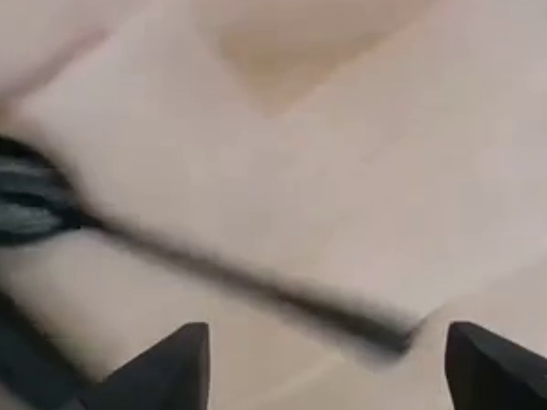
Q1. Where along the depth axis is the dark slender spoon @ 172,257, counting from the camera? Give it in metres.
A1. about 0.189 m

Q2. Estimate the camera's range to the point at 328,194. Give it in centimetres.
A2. about 18.0 cm

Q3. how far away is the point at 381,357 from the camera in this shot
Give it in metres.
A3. about 0.206 m

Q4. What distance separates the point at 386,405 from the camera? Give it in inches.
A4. about 8.5 in

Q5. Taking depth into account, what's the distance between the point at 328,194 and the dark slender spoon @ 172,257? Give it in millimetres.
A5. about 53 mm

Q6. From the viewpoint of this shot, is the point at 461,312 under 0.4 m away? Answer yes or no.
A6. yes

